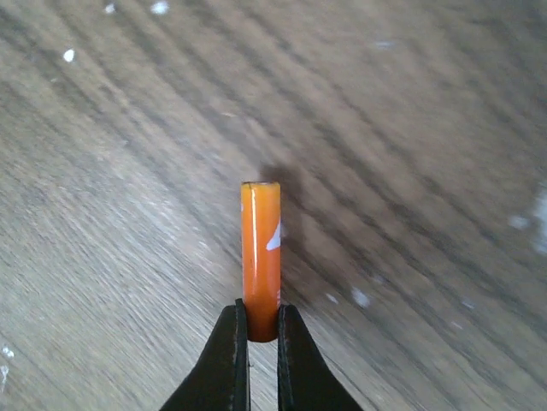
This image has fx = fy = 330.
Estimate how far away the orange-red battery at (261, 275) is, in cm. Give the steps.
Real size ≈ 4.3 cm
Edges: (260, 182), (263, 341)
Size in pixels = sqrt((263 - 260)^2 + (341 - 182)^2) = 159 px
Distance from the camera = focal length * real size / size in pixels = 330 * 4.3 / 159 = 8.9 cm
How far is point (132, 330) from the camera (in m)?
0.112
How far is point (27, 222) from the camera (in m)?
0.108
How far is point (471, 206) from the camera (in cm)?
9.2
